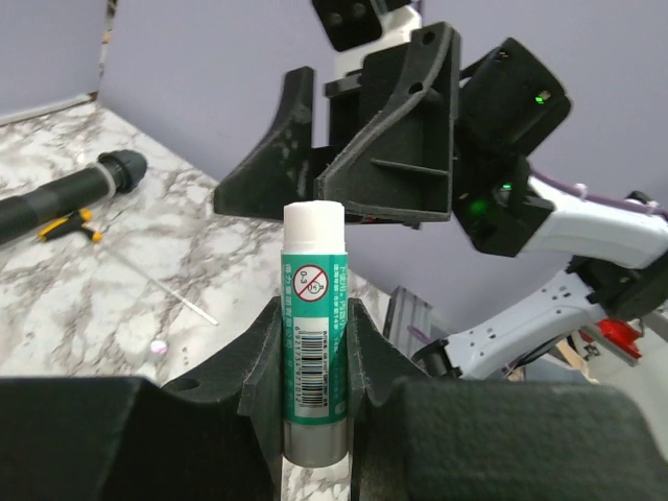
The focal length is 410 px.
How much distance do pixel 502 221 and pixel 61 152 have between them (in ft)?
2.247

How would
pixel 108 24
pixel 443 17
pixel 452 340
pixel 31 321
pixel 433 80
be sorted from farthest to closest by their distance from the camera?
pixel 108 24
pixel 443 17
pixel 452 340
pixel 31 321
pixel 433 80

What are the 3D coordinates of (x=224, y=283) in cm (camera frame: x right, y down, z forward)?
(-18.0, 4.5, 65.4)

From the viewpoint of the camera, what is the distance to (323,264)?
0.113 meters

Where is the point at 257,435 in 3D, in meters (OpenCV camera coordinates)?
(-0.016, 0.036, 0.082)

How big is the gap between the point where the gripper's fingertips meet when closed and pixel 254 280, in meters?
0.561

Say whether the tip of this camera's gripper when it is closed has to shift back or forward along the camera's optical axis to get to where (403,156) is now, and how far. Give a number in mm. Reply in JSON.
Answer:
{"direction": "forward", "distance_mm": 56}

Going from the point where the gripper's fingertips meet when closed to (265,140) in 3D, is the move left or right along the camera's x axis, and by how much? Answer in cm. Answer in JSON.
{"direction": "left", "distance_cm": 3.5}

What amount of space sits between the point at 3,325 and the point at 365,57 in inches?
18.44

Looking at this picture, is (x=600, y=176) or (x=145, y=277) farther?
(x=600, y=176)

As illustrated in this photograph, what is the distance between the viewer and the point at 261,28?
0.695 metres

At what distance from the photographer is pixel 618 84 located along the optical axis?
24.06 inches

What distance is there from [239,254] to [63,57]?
462 mm

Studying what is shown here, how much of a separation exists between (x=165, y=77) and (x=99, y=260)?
418mm

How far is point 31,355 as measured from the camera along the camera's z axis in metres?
0.434

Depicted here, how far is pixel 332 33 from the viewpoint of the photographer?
26.9 centimetres

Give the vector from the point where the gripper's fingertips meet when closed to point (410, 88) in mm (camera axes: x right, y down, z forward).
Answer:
(43, -102, 53)

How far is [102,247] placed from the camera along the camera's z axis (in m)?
0.575

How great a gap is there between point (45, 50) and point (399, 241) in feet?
2.320

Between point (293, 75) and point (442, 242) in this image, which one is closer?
point (293, 75)

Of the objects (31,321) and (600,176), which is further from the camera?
(600,176)

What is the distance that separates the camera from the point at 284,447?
116mm

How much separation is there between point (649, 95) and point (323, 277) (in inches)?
28.76

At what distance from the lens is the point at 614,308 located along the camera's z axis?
1.551ft

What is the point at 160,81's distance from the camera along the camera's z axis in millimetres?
793

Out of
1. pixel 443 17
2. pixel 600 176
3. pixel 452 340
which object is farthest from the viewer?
pixel 600 176

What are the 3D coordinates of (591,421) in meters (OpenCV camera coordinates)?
(0.020, 0.013, 0.032)
